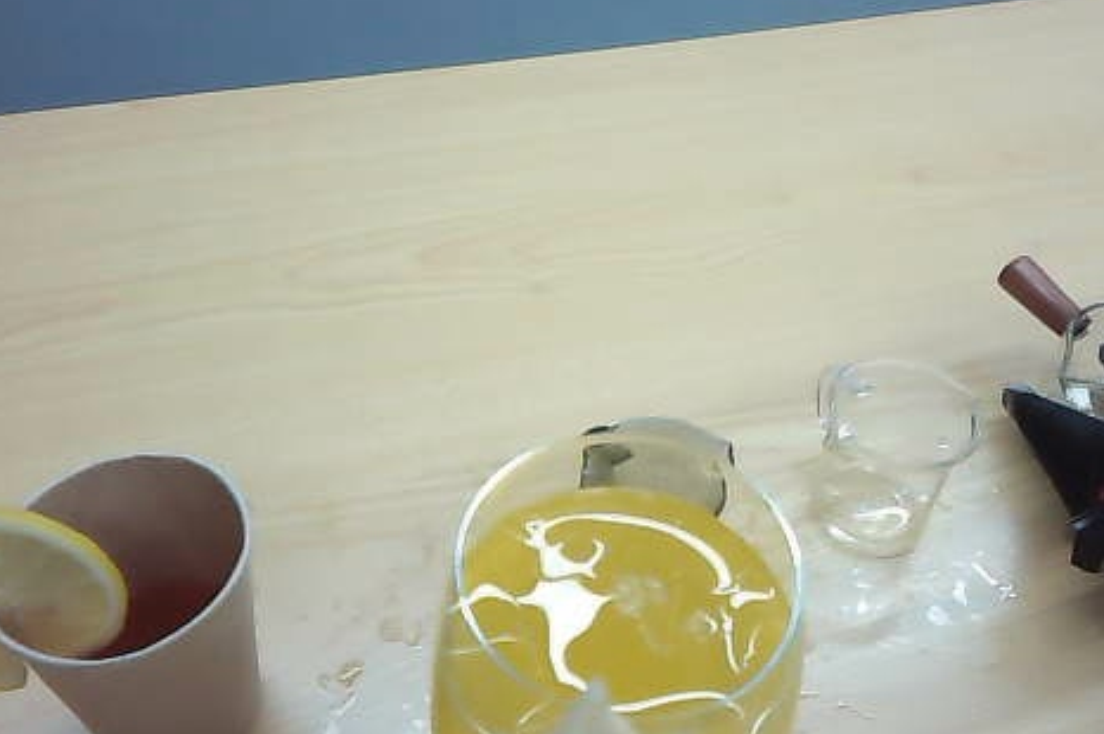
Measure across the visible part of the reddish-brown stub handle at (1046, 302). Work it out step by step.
Physical size: about 4.1 cm
Edge pixels: (1008, 264), (1070, 325)
Size in the image = sqrt((1070 - 1008)^2 + (325 - 264)^2) = 87 px
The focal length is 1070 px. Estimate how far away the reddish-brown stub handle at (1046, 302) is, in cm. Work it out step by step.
Depth = focal length * physical size / size in the image = 1070 * 4.1 / 87 = 50.4 cm
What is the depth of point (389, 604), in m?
0.42
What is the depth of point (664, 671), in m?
0.20
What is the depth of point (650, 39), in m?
2.03
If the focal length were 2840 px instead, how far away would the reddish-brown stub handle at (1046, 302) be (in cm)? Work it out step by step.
Depth = focal length * physical size / size in the image = 2840 * 4.1 / 87 = 133.8 cm
